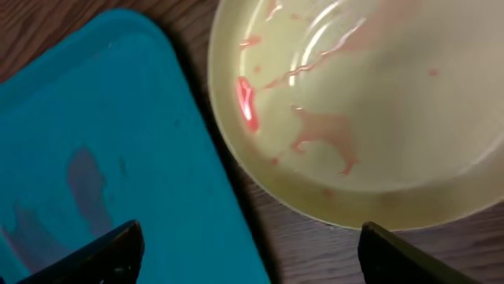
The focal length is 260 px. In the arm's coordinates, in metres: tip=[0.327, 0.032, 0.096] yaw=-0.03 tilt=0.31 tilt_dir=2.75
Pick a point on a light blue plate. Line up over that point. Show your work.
Light blue plate: pixel (109, 158)
Spot straight below the gripper: (290, 147)
Offset right in the image ≈ -0.175 m
Offset up in the image ≈ -0.032 m
Image right, in the arm's axes = (cos(yaw), sin(yaw)) = (cos(-0.03), sin(-0.03)) = (1.000, -0.030)
Image up, in the arm's axes = (-sin(yaw), cos(yaw)) = (0.030, 1.000)
Move = offset right × image right + offset up × image up = -0.175 × (1.000, -0.030) + (-0.032) × (0.030, 1.000) = (-0.176, -0.027) m
Target = tip + move = (0.327, 0.032) + (-0.176, -0.027) = (0.151, 0.005) m
Distance to move = √((-0.176)² + (-0.027)²) = 0.178 m
Lined up to begin with (within 0.02 m)? 0.178 ≥ 0.02, so no
